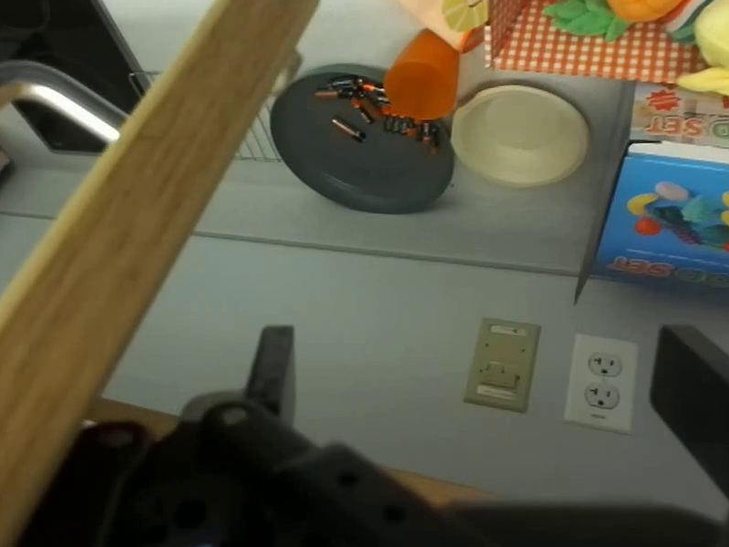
### Is the white outlet near (603,383) in excess of 400 mm from the lens? Return a boolean.
True

### Is the cream bowl near (521,137) in excess of 440 mm from the lens? Return a boolean.
True

### Is the wooden door near (113,247) in excess of 180 mm from the lens? Return a boolean.
False

### Is the orange cup near (423,77) in excess of 290 mm from the lens? Return a boolean.
True

### Is the tan wall plate near (503,365) in excess of 2000 mm from the lens? Return a boolean.
False

### Is the checked basket near (537,49) in excess of 300 mm from the lens? Return a boolean.
True

